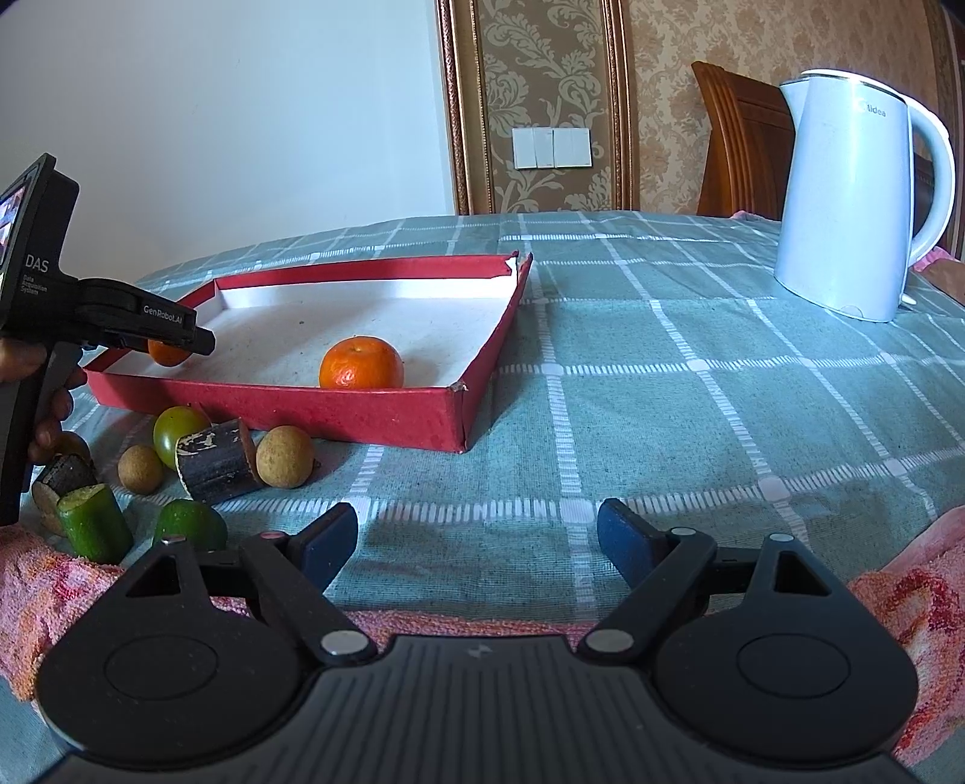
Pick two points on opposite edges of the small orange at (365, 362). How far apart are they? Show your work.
Real span ≈ 4.2 cm
Opposite edges: (321, 362), (402, 362)
Span in pixels = 402 - 321 = 81 px
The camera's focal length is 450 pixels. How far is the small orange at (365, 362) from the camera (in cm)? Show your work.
Depth = focal length · real span / span in pixels = 450 · 4.2 / 81 = 23.3 cm
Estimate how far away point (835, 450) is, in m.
0.18
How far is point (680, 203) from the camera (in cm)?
100.6
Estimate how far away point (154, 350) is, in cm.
27.0
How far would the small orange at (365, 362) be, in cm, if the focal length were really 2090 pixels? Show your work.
Depth = focal length · real span / span in pixels = 2090 · 4.2 / 81 = 108.4 cm
